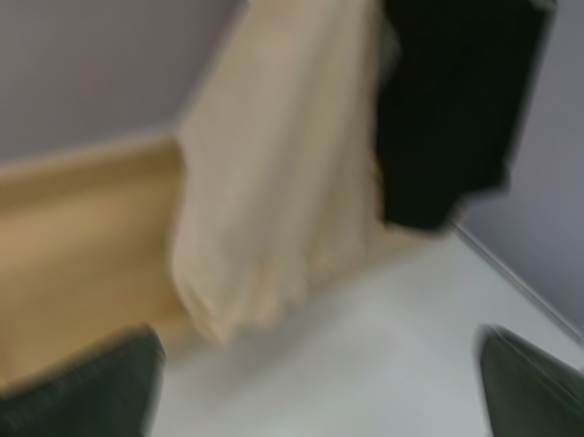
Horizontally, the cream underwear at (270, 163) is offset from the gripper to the left.
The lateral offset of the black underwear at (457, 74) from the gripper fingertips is 0.086 meters to the right.
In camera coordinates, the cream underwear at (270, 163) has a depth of 0.357 meters.
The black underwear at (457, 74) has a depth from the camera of 0.398 meters.
